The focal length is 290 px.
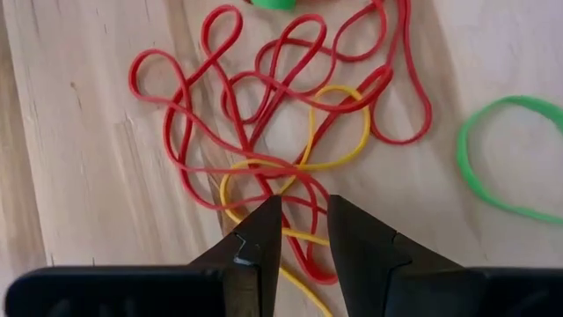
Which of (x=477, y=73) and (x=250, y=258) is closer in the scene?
(x=250, y=258)

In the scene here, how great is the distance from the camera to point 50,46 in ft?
0.48

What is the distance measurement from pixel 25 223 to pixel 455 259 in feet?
0.63

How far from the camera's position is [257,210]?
89 millimetres

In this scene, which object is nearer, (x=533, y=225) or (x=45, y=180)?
(x=533, y=225)

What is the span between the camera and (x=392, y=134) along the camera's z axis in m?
0.12

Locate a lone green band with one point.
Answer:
[509,158]

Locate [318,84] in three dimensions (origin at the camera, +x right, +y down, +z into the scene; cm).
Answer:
(1.5, -3.4, 12.7)

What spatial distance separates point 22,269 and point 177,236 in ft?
0.25

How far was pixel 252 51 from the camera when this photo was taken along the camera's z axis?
133 mm

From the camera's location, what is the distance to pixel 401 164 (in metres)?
0.12

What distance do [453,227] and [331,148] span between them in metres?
0.06

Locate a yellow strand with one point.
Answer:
(303,235)

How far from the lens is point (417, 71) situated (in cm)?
12.3

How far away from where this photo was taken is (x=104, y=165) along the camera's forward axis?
0.13 metres

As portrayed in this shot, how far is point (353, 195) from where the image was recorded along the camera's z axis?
12.0 centimetres

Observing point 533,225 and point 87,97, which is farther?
point 87,97

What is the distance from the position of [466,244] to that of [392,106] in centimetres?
6.3

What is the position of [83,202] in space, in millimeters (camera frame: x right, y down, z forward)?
(-94, 19, 132)
